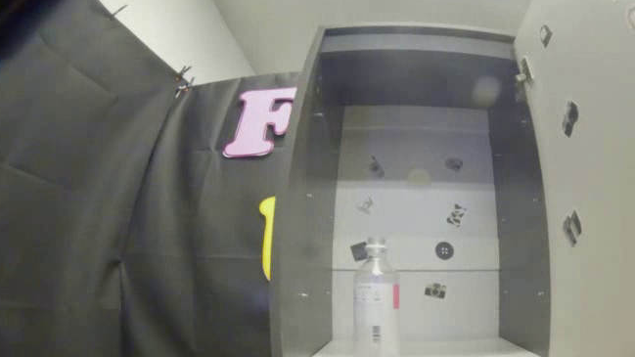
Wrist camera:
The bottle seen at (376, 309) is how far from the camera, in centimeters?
34.2 centimetres.
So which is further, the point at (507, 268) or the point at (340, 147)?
The point at (340, 147).
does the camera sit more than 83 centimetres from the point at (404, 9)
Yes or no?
Yes.
